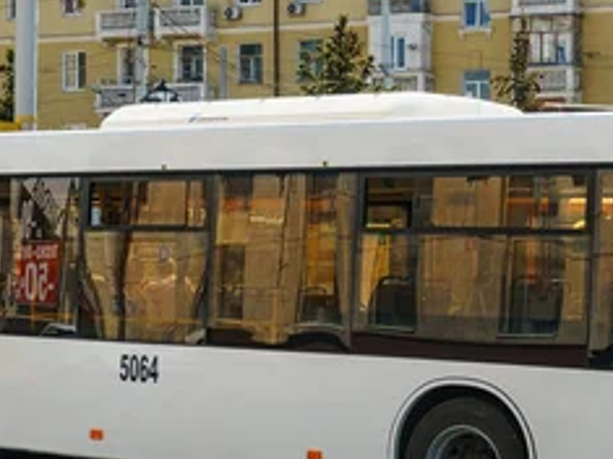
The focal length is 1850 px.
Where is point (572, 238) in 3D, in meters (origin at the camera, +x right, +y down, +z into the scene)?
(1.65, 0.06, 11.42)

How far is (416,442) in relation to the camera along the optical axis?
12.1 m

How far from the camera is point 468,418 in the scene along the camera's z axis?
38.9ft

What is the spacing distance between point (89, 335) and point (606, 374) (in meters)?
4.47

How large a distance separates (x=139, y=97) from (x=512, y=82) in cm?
1358

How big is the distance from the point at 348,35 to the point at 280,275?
40510 mm

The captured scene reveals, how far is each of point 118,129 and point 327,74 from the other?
126ft

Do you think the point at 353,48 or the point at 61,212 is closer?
the point at 61,212

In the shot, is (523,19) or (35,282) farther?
(523,19)

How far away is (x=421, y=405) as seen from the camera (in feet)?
39.9

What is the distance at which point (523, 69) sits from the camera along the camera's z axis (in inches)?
2054

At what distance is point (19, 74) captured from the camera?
21.2 m

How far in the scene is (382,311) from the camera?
12.3 meters

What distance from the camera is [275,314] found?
1288 cm

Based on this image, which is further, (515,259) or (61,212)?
(61,212)

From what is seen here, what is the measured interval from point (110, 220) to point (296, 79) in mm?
45832

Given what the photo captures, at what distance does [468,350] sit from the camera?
1187cm

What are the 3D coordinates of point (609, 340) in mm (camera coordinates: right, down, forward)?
(1846, 677, 11234)

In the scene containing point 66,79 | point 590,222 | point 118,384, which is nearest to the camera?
point 590,222

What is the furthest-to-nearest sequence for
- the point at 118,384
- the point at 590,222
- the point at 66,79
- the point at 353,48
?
the point at 66,79 > the point at 353,48 > the point at 118,384 > the point at 590,222

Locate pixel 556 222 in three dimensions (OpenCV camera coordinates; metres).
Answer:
(1.57, -0.04, 11.51)

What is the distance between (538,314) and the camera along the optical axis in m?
11.6

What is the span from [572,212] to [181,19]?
5061 cm
